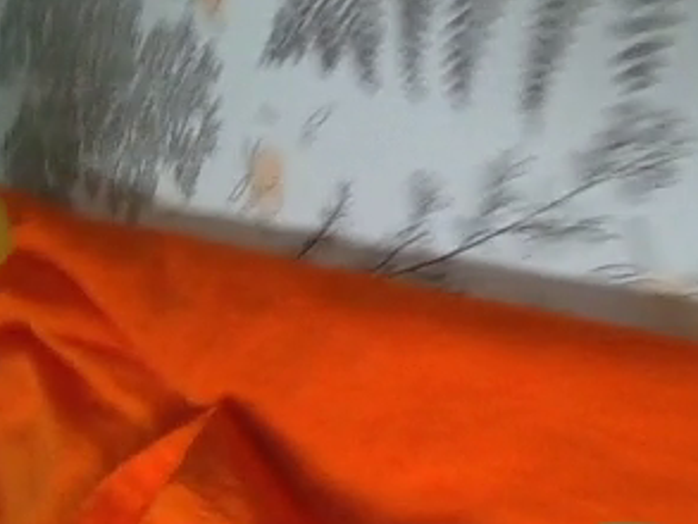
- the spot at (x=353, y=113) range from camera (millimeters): 210
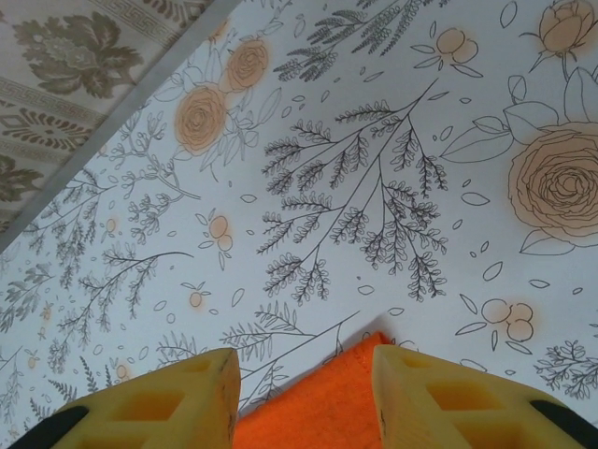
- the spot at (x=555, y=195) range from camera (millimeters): 126
